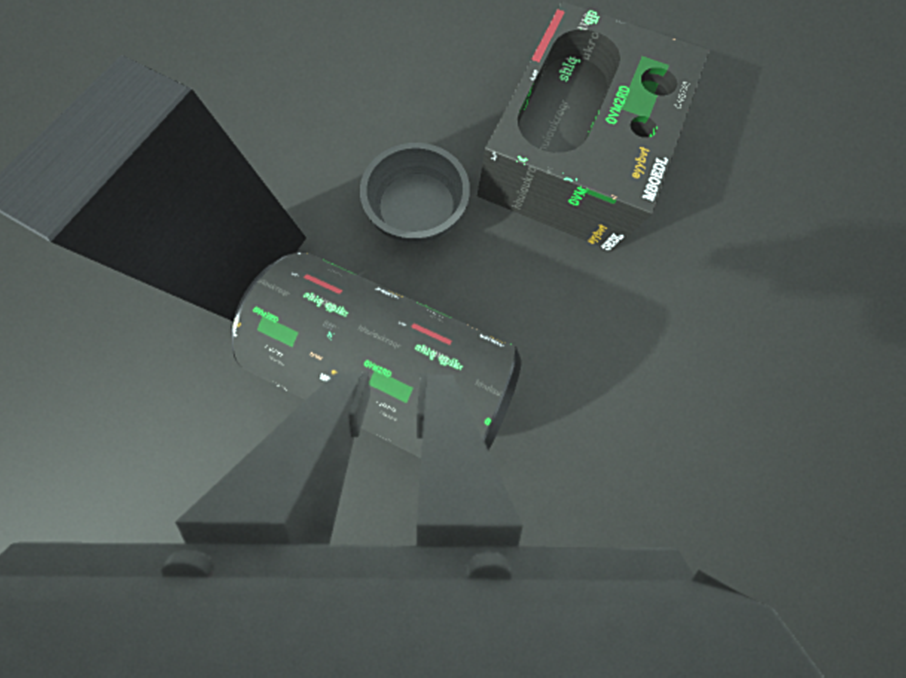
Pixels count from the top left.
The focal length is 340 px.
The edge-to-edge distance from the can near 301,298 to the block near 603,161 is 9.4 cm.
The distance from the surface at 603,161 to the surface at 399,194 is 12.2 cm.
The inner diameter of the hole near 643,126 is 1.5 cm.
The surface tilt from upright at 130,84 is 90 deg.
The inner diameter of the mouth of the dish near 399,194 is 5.8 cm.
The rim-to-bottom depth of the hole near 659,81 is 0.9 cm.
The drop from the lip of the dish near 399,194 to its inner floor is 1.7 cm.
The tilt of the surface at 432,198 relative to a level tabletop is 0 deg.
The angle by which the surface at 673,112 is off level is 0 deg.
